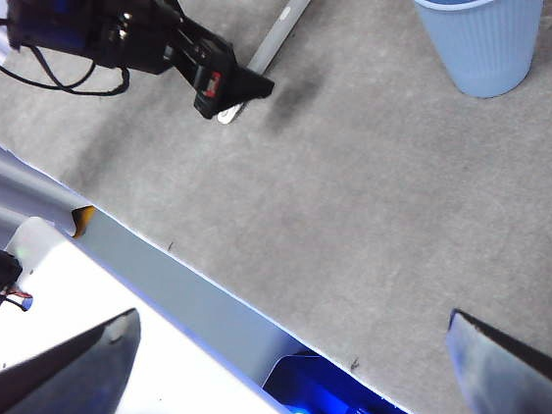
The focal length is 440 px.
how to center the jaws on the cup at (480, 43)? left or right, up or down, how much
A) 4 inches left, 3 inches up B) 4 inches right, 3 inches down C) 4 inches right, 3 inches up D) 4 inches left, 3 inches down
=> C)
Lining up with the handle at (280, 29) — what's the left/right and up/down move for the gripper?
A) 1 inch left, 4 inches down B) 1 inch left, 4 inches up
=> B)
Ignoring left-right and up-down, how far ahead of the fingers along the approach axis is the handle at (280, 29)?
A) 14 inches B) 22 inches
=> A)
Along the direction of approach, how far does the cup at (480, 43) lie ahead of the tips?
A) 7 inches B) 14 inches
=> A)
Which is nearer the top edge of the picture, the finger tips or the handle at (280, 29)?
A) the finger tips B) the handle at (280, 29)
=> B)
